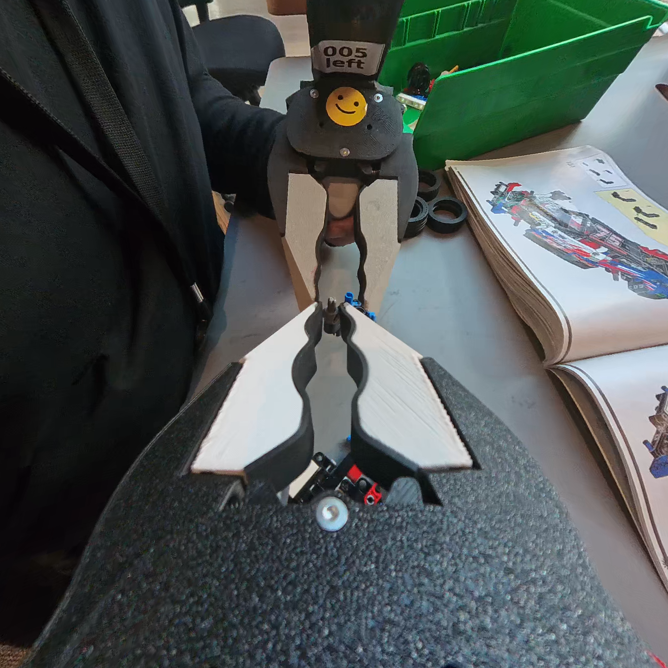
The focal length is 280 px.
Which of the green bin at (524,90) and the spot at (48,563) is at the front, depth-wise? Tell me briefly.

It's the spot at (48,563).

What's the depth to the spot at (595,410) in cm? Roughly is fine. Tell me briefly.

It's 20 centimetres away.

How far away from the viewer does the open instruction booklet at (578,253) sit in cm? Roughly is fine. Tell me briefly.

Roughly 25 centimetres.

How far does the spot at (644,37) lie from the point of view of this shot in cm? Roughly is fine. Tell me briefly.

The depth is 29 centimetres.

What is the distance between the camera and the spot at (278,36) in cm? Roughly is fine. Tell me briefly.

Approximately 111 centimetres.

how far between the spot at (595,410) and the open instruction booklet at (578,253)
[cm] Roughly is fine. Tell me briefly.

I get 14 centimetres.

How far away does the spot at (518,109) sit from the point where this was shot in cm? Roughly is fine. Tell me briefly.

Estimated at 31 centimetres.

